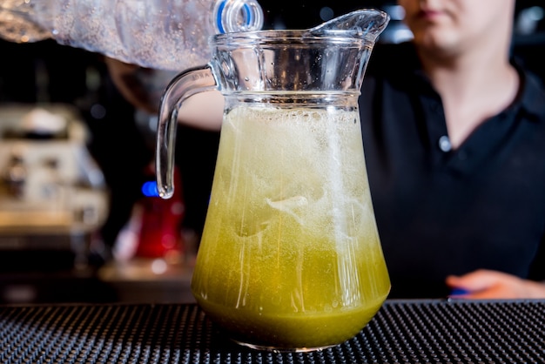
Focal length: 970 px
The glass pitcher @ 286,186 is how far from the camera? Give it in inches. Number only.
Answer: 23.9
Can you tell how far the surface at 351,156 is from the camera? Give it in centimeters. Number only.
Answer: 62.8
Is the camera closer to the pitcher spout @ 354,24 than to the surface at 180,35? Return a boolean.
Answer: True
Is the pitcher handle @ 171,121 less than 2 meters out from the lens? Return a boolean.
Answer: True
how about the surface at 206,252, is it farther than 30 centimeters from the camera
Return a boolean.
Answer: True
